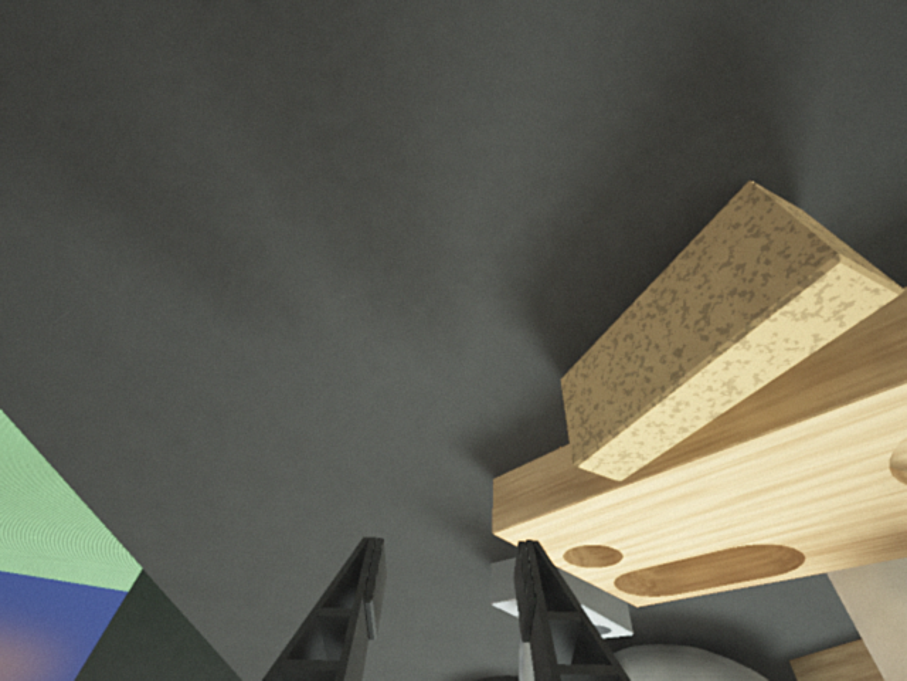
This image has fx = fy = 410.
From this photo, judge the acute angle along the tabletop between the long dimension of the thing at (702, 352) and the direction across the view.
approximately 66°
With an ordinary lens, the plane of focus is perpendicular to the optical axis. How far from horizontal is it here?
approximately 42°
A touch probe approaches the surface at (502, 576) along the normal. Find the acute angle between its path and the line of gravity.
approximately 90°
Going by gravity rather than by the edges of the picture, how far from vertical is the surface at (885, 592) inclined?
approximately 0°
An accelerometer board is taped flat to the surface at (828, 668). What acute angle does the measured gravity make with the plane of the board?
approximately 0°
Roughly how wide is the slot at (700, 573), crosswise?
approximately 3.1 cm
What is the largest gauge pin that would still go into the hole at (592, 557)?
approximately 2.1 cm
